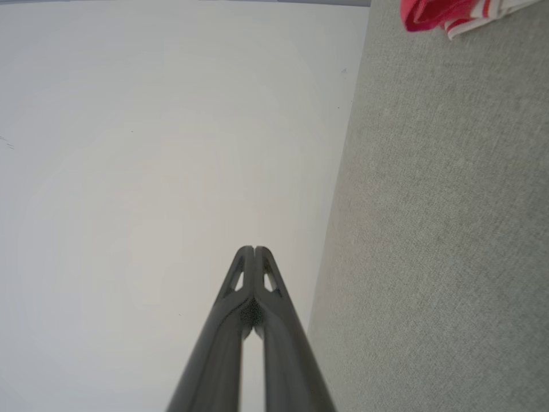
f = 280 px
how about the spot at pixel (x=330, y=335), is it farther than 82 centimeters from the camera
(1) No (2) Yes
(1) No
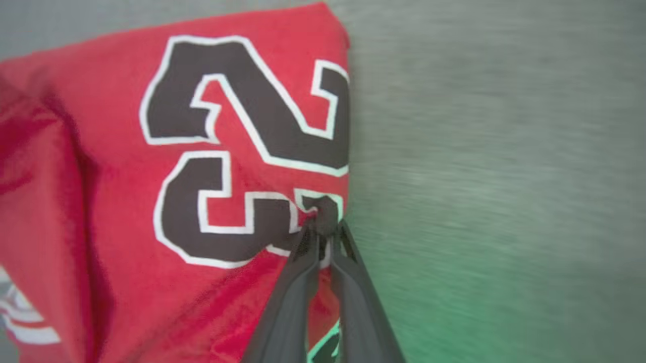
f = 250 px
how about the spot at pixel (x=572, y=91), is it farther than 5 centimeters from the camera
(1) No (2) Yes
(2) Yes
